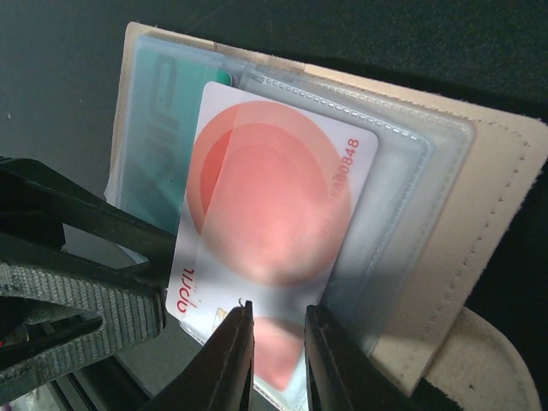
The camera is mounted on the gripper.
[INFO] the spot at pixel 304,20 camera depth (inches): 3.8
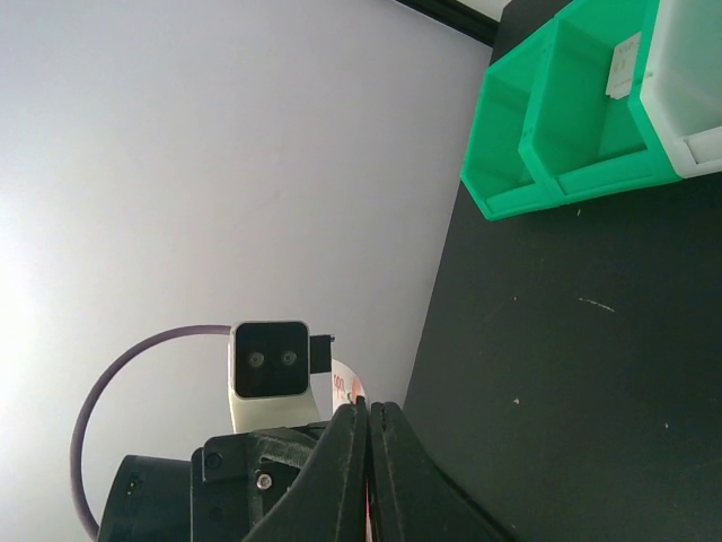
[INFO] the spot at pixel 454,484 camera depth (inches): 20.1
